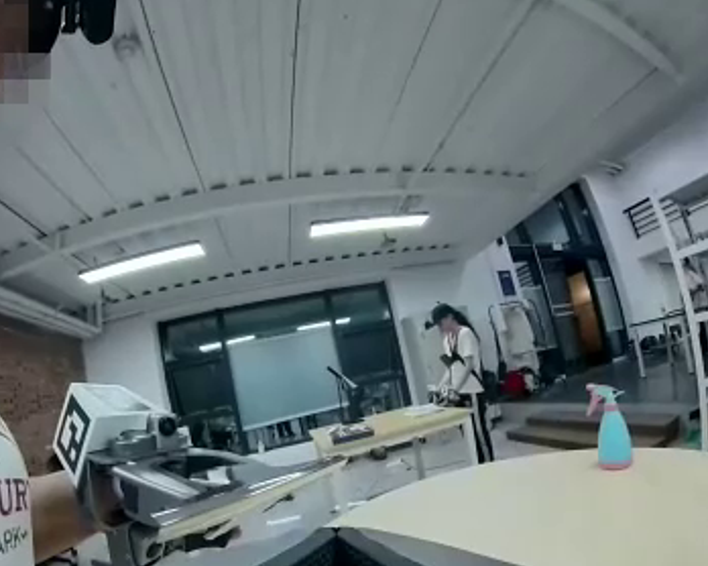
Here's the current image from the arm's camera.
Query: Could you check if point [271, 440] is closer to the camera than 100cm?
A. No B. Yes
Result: A. No
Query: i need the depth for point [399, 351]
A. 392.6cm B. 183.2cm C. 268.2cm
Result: A. 392.6cm
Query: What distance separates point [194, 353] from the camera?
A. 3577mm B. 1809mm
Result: A. 3577mm
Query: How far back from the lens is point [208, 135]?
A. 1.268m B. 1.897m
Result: B. 1.897m
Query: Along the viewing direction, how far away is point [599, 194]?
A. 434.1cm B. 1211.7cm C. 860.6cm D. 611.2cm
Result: A. 434.1cm
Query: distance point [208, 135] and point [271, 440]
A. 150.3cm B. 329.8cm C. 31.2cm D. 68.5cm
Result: B. 329.8cm
